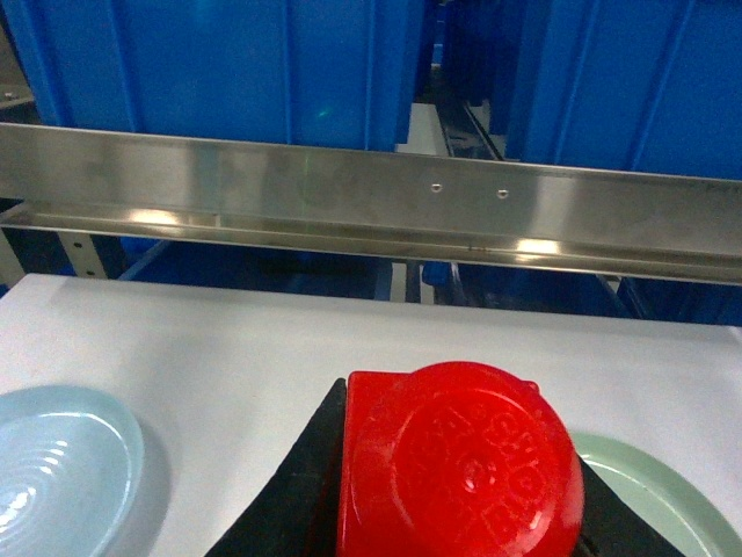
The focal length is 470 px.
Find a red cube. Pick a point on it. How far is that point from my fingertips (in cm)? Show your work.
Where the fingertips would meet: at (421, 391), depth ~ 10.1 cm
Red cube: at (458, 470), depth ~ 6.2 cm
Ahead = object depth - fingertip depth = 6.2 - 10.1 = -3.9 cm
Right of the fingertips ~ 0.2 cm
Down from the fingertips ~ 0.2 cm
Total distance = sqrt(ahead**2 + right**2 + down**2) = sqrt((-3.9)**2 + 0.2**2 + 0.2**2) = 3.9 cm
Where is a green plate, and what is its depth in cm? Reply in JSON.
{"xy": [660, 500], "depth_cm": 34.8}
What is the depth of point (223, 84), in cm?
37.1
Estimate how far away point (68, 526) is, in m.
0.31
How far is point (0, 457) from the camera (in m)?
0.34
